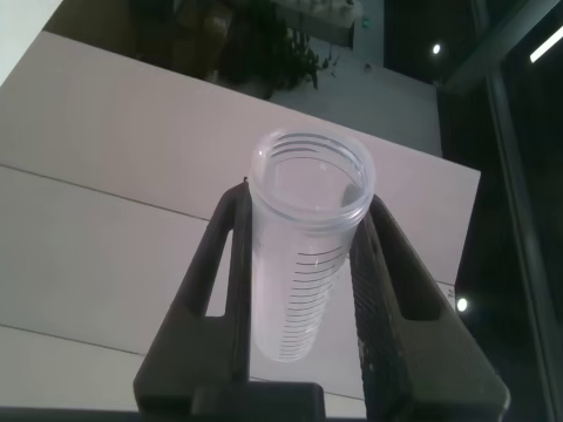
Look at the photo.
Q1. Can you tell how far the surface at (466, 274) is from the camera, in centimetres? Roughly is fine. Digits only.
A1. 352

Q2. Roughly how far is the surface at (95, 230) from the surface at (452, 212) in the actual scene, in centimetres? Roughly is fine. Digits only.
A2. 106

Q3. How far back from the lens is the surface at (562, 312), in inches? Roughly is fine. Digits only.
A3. 112

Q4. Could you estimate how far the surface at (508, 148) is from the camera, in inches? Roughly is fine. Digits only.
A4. 141

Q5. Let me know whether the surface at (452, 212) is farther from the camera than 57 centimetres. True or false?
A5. True

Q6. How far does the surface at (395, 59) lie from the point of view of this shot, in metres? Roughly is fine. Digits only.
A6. 4.24

